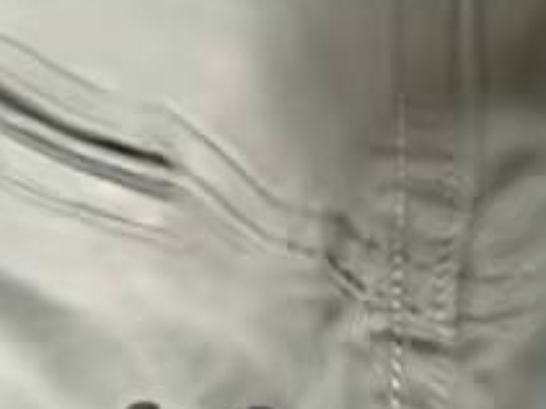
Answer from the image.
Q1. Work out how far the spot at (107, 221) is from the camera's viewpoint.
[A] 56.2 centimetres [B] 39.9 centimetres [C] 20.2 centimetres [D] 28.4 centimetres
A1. C

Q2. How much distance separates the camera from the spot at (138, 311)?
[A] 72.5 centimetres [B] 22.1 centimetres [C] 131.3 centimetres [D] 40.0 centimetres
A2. B

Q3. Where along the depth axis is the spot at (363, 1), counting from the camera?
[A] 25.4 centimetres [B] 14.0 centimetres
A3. B

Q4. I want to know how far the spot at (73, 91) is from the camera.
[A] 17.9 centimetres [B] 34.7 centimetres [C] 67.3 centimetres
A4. A

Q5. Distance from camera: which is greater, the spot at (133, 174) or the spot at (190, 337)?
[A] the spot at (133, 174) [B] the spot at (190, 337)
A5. B

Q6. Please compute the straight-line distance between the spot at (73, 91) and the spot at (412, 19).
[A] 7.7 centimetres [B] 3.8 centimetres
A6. A

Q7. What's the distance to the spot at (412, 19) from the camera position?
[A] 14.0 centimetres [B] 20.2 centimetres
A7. A

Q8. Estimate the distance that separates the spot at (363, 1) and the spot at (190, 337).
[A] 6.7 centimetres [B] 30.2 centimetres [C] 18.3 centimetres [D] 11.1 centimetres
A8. D

